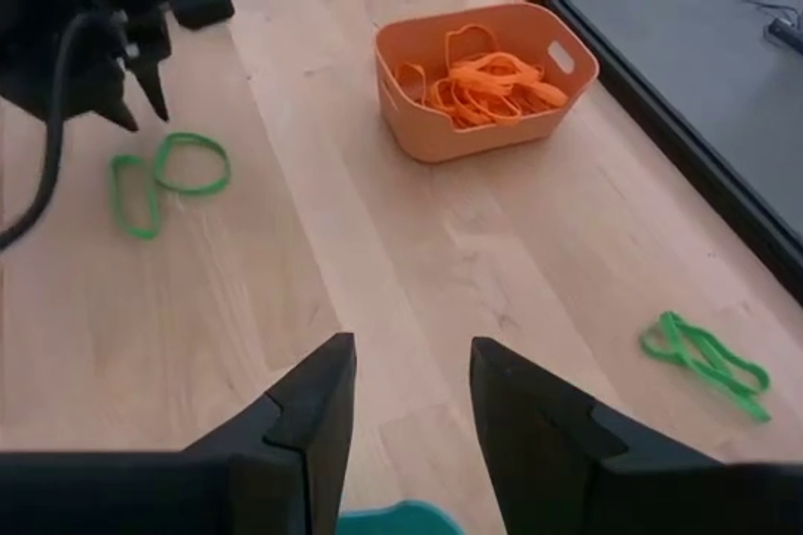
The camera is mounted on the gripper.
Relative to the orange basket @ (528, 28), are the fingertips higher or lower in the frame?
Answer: lower
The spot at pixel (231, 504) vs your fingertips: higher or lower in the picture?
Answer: lower
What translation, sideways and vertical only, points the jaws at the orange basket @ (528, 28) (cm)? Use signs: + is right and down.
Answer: 11.5, -10.2
